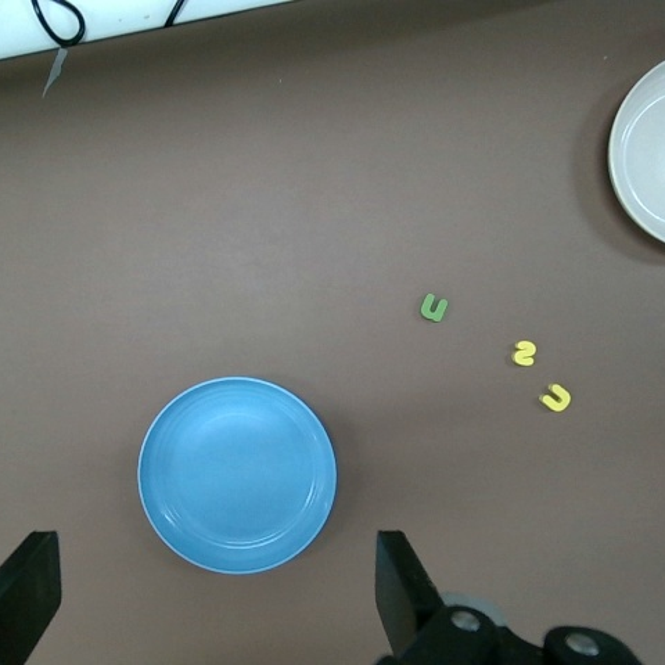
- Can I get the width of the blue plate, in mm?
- Approx. 199mm.
